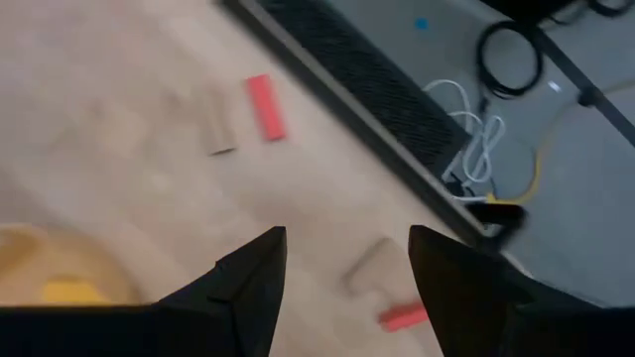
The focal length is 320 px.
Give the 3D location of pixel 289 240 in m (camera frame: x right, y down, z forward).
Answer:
(-0.035, 0.071, 0.378)

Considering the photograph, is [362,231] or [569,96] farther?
[569,96]

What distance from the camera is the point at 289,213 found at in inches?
14.91

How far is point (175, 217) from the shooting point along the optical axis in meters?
0.362

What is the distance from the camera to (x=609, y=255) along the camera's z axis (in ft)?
4.499

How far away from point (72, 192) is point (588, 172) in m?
1.769

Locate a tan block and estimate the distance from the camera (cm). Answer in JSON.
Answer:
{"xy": [221, 134], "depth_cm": 35.9}

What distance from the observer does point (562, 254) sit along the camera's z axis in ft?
4.402

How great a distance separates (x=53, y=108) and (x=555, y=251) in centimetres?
166.9

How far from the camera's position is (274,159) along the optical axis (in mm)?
379

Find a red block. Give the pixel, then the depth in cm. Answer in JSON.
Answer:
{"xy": [266, 105], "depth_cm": 36.5}

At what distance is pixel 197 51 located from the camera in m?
0.371

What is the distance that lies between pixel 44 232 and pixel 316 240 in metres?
0.294

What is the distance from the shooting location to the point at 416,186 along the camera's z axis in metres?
0.390

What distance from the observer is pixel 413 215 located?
39.9 cm

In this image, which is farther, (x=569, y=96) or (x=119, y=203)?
(x=569, y=96)

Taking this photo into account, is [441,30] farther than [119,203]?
Yes

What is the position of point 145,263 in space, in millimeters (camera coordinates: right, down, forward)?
(-194, 93, 355)
